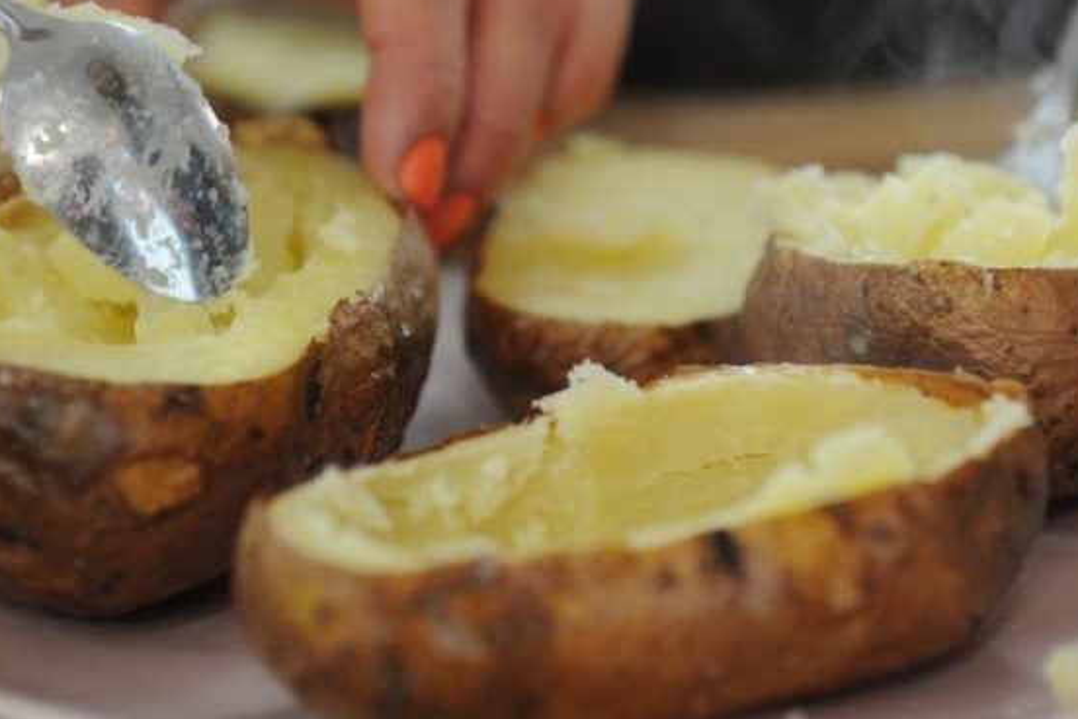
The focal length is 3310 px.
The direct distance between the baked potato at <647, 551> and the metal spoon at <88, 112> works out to 121 mm.
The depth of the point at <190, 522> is 448 mm.
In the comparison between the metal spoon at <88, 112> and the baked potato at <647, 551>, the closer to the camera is the baked potato.
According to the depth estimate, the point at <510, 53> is 586 mm from the camera.
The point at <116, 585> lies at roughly 448 mm from the camera.
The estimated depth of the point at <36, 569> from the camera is 447 mm.
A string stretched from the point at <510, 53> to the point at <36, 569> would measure 172 mm.
